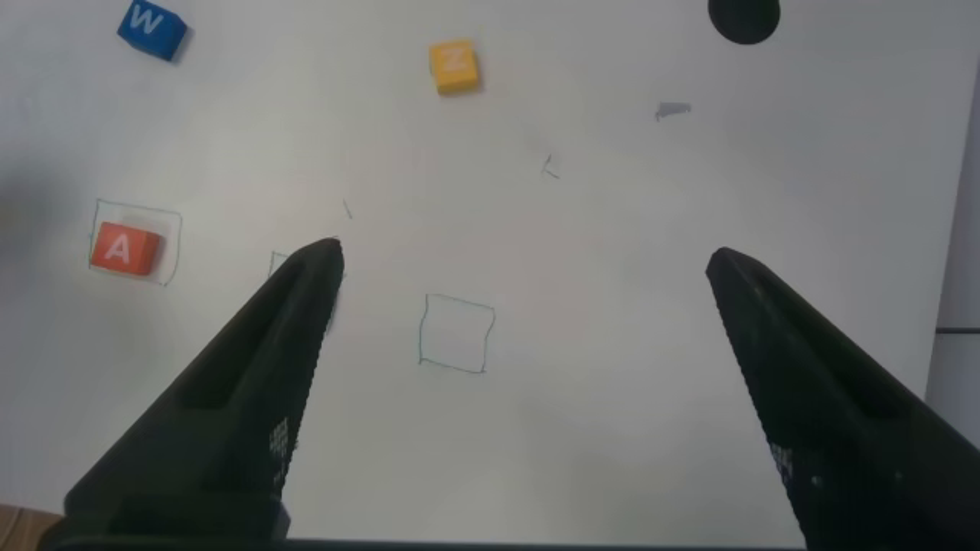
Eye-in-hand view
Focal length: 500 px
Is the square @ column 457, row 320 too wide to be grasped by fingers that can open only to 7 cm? nope
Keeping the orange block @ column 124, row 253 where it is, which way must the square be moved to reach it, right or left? left
